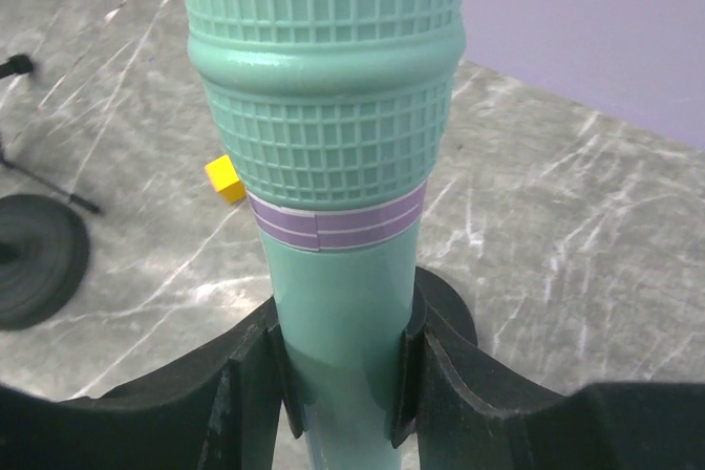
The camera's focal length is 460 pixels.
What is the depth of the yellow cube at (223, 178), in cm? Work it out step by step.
Physical span ≈ 3.4 cm
Edges: (215, 161), (236, 202)
Apparent span = √((236 - 215)² + (202 - 161)²) = 46 px
Distance = focal length · physical span / apparent span = 460 · 3.4 / 46 = 34.0 cm
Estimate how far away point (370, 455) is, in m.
0.130
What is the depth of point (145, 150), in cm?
38.2
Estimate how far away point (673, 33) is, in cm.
36.9
